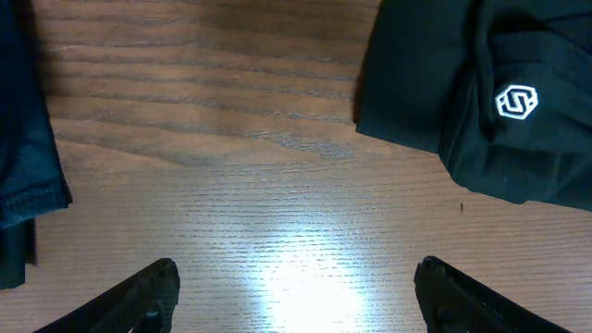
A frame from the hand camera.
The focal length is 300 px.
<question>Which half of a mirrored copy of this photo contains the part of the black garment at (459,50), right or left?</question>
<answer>left</answer>
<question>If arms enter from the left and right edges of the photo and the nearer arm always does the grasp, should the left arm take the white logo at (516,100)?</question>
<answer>no</answer>
